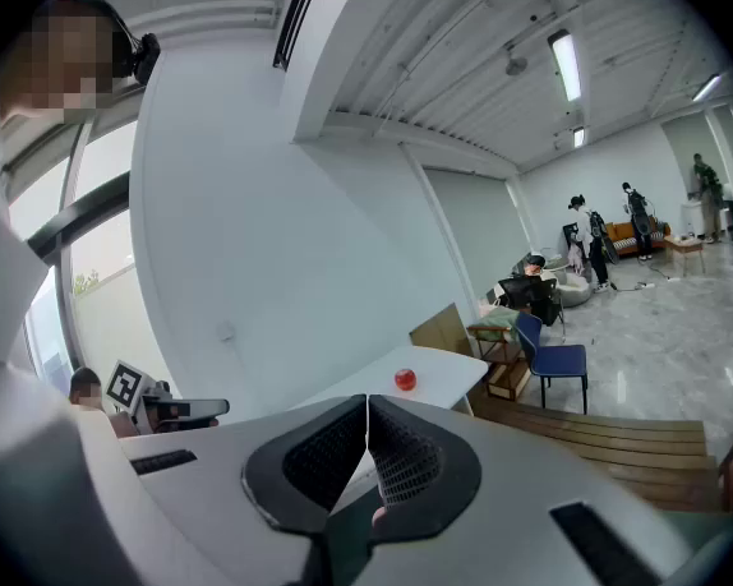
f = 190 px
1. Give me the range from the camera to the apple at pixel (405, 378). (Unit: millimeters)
632
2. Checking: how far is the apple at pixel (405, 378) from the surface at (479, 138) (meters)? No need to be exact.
3.46
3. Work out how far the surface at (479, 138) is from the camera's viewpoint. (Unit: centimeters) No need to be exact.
223
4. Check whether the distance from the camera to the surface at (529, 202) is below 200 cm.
no
